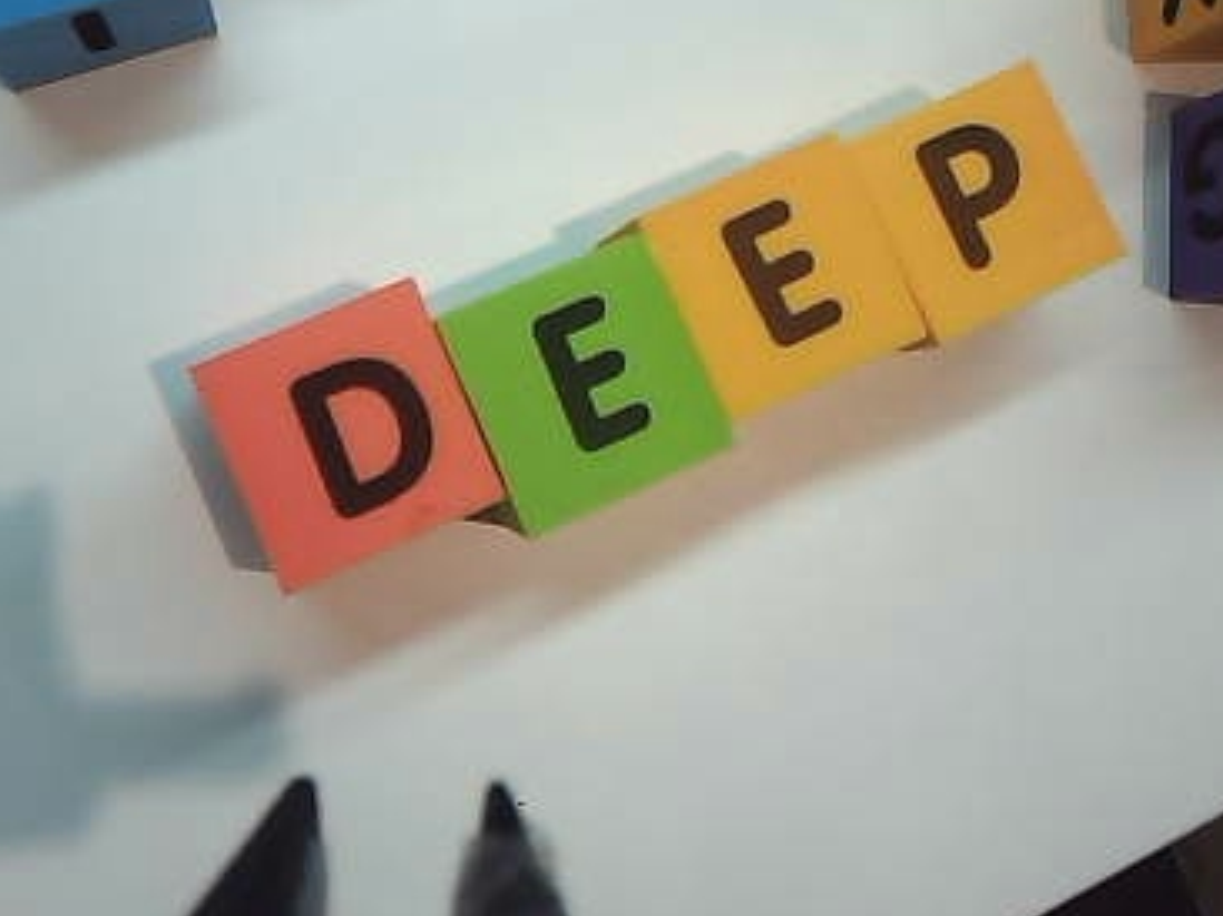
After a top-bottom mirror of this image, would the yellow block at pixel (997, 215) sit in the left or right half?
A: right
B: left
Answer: A: right
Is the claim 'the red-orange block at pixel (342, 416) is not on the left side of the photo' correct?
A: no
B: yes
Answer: A: no
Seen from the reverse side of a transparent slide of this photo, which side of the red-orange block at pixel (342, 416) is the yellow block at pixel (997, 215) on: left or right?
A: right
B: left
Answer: B: left
